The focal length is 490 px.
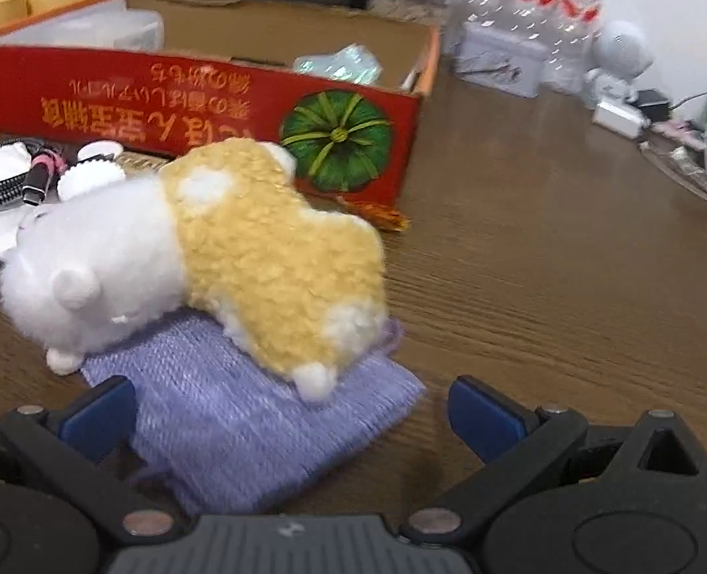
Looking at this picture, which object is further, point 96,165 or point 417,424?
point 96,165

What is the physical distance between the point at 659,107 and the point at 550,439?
2.212 feet

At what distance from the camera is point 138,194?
15.7 cm

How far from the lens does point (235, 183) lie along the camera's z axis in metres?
0.16

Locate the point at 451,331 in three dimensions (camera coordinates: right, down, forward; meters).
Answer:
(0.043, 0.020, 0.211)

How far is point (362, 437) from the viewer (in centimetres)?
15.3

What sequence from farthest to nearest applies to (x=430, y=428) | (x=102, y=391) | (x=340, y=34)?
1. (x=340, y=34)
2. (x=430, y=428)
3. (x=102, y=391)

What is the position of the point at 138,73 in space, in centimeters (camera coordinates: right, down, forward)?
(-11.9, -12.0, 23.8)

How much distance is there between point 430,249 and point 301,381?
0.13 metres

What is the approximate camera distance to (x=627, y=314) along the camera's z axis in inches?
9.59

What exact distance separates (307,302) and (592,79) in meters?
0.63

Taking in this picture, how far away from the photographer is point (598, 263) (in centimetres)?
27.7

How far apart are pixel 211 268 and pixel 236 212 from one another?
2.0cm

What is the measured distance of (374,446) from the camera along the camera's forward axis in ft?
0.53

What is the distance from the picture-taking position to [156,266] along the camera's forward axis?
5.92 inches

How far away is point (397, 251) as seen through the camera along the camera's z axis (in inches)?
9.81

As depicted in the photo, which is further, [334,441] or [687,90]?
[687,90]

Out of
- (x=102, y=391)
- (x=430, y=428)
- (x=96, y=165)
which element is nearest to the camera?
(x=102, y=391)

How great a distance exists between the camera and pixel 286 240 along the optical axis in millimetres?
148

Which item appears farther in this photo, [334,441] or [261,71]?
[261,71]

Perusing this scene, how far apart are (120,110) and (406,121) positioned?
6.62 inches

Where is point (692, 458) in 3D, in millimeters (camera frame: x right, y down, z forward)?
(63, 32, 70)
